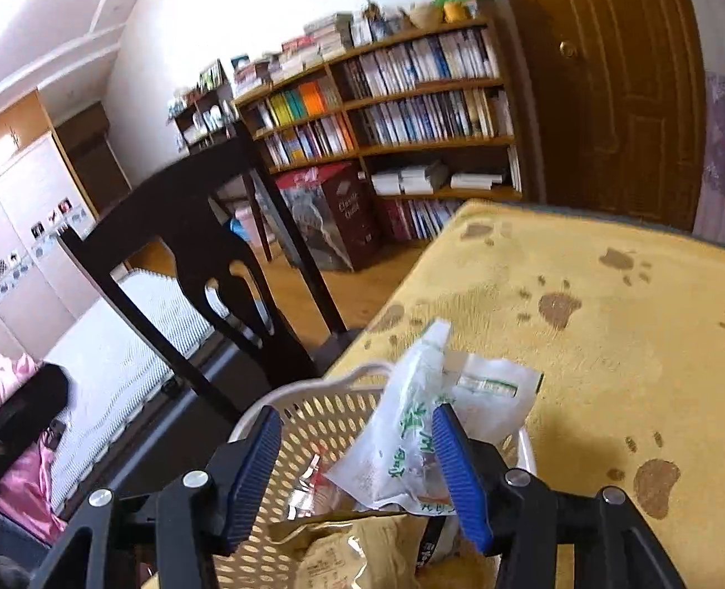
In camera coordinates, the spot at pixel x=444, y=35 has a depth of 107.6 centimeters.
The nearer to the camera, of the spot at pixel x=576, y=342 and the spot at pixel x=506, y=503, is the spot at pixel x=506, y=503.
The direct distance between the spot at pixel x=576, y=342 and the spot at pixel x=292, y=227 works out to 58.4 centimeters.
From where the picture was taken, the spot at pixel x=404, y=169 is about 166.9 centimeters away.
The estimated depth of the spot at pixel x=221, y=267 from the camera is 59.4 centimeters.
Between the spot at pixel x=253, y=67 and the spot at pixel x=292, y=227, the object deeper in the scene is the spot at pixel x=253, y=67.
